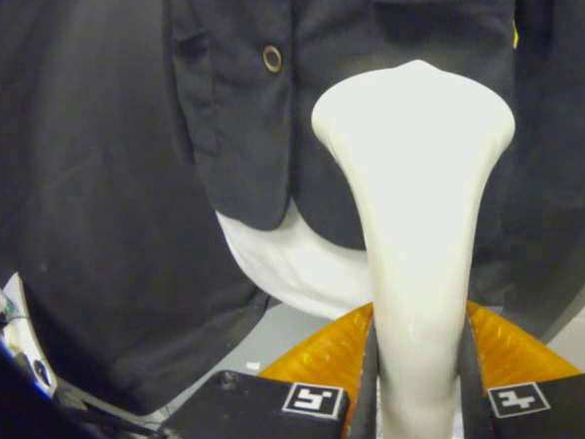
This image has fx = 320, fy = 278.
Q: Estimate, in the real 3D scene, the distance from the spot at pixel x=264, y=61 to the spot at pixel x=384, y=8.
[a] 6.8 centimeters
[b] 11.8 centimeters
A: b
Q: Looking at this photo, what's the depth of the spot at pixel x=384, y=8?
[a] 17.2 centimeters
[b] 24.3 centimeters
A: a
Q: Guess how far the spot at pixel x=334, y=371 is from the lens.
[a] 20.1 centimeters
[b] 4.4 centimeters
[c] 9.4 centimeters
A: c
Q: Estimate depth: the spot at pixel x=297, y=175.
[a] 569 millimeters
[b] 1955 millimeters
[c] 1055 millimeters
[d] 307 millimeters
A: d
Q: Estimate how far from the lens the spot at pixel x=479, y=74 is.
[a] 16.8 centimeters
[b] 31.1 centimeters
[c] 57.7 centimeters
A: a
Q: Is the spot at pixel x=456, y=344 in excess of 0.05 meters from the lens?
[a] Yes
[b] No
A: a
